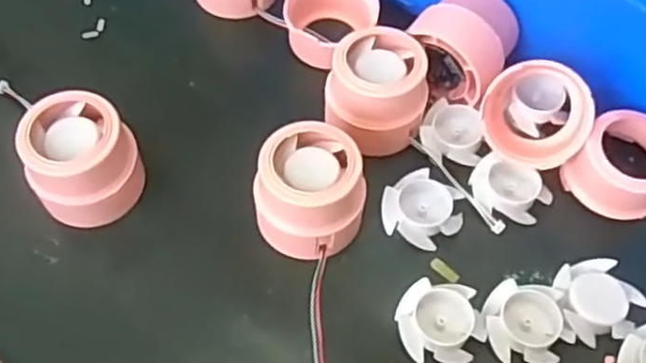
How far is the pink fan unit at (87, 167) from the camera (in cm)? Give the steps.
Edge pixels: (79, 89), (79, 228)
Actual size ≈ 6.9 cm
Size in the image = 228 − 89 = 139 px
Focal length ≈ 710 px
Distance from the camera = focal length × actual size / size in the image = 710 × 6.9 / 139 = 35.2 cm
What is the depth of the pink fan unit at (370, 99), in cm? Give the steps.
Edge pixels: (376, 26), (376, 157)
Actual size ≈ 7.0 cm
Size in the image = 157 − 26 = 131 px
Distance from the camera = focal length × actual size / size in the image = 710 × 7.0 / 131 = 37.9 cm
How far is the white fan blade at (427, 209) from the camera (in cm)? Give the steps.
Edge pixels: (424, 168), (424, 251)
Actual size ≈ 4.2 cm
Size in the image = 251 − 168 = 83 px
Distance from the camera = focal length × actual size / size in the image = 710 × 4.2 / 83 = 35.9 cm
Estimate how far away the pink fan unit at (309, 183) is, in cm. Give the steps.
Edge pixels: (308, 121), (308, 261)
Actual size ≈ 6.8 cm
Size in the image = 261 − 121 = 140 px
Distance from the camera = focal length × actual size / size in the image = 710 × 6.8 / 140 = 34.5 cm
